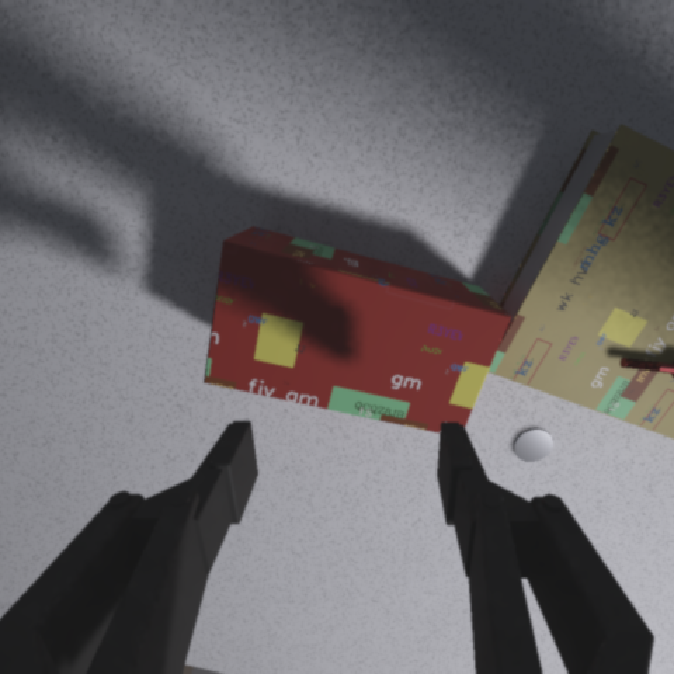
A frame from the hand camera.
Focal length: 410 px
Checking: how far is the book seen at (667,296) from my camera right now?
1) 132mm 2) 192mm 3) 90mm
2

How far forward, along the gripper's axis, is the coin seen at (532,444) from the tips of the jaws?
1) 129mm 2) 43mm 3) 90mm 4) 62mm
3

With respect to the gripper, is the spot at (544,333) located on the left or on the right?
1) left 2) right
2

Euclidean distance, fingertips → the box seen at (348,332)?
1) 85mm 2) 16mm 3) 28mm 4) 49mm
4

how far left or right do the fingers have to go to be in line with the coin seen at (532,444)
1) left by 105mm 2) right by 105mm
2

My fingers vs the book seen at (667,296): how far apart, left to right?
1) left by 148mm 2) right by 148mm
2

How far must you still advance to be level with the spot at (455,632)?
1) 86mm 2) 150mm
1

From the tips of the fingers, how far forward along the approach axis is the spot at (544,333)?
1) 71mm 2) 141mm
1

